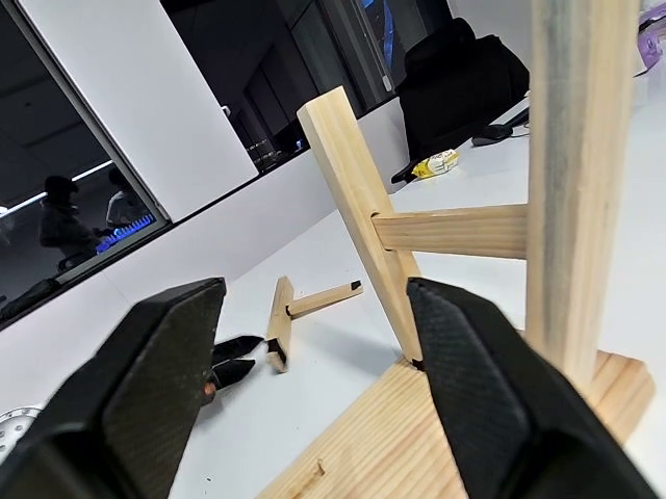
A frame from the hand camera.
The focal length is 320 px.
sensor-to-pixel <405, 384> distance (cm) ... 24.7
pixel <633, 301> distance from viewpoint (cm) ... 23.6
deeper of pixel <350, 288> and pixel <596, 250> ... pixel <350, 288>
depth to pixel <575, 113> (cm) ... 10.4
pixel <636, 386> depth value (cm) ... 17.0
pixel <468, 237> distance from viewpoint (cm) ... 17.3
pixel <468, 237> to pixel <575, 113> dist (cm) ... 7.7
